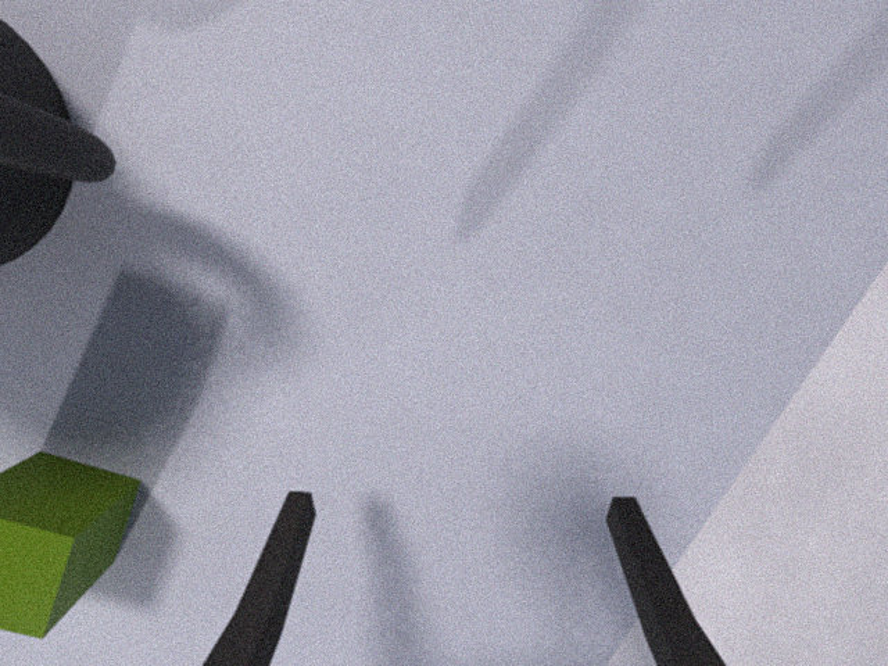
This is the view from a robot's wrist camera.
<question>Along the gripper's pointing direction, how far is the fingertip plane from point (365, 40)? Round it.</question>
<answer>3in</answer>
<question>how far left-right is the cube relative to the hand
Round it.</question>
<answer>4in to the left</answer>
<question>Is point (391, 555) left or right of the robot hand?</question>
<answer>left</answer>
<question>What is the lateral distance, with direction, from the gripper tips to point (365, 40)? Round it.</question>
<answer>1in to the left</answer>
